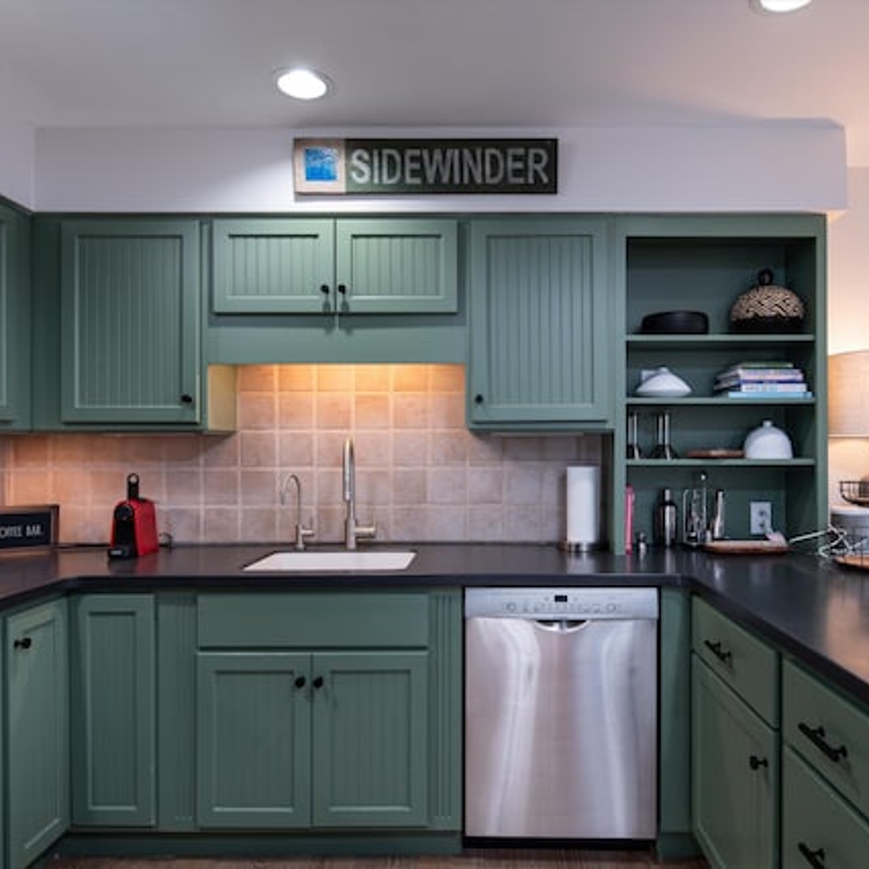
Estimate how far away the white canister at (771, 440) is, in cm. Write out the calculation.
Opposite edges: (743, 442), (792, 442)
Physical span: about 18.2 cm
Span in pixels = 792 - 743 = 49 px
Focal length: about 670 px
Distance = focal length * physical span / span in pixels = 670 * 18.2 / 49 = 248.9 cm
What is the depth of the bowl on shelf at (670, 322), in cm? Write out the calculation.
Opposite edges: (640, 322), (709, 322)
Physical span: about 26.0 cm
Span in pixels = 709 - 640 = 69 px
Distance = focal length * physical span / span in pixels = 670 * 26.0 / 69 = 252.5 cm
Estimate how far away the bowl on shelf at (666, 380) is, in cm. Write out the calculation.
Opposite edges: (635, 390), (691, 389)
Physical span: about 21.0 cm
Span in pixels = sqrt((691 - 635)^2 + (390 - 389)^2) = 56 px
Distance = focal length * physical span / span in pixels = 670 * 21.0 / 56 = 251.2 cm
